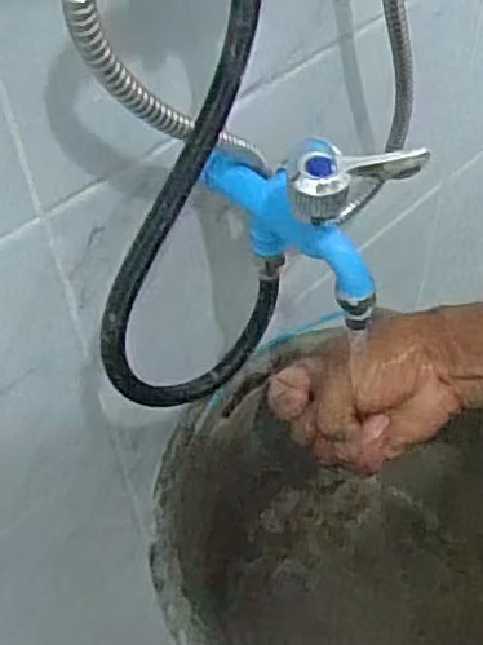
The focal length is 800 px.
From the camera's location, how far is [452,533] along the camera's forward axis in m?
0.628

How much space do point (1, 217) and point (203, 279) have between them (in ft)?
0.619

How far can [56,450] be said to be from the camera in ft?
1.841

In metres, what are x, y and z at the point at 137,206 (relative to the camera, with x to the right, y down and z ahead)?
(-0.058, -0.066, 0.453)

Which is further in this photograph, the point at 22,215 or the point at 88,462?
the point at 88,462

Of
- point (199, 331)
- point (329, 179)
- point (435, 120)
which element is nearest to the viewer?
point (329, 179)

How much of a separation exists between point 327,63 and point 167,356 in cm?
23.9

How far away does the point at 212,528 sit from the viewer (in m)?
0.641

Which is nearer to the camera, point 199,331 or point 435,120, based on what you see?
point 199,331

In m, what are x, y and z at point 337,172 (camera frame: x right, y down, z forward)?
(0.046, -0.072, 0.380)

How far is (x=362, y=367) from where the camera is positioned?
1.597ft

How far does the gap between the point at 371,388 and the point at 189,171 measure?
190mm

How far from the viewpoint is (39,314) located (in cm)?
45.5

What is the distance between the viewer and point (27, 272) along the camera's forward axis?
16.82 inches

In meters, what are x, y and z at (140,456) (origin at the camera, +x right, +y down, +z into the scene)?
(-0.073, 0.097, 0.626)

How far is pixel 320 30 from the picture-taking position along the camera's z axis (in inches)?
18.15

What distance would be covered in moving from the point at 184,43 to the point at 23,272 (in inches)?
5.63

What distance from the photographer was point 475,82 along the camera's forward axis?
653 millimetres

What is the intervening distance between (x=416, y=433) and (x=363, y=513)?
0.165 m

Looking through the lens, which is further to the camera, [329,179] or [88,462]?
[88,462]

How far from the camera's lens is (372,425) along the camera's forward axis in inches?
19.74

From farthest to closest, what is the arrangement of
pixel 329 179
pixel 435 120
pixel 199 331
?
1. pixel 435 120
2. pixel 199 331
3. pixel 329 179

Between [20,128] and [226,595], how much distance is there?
396mm
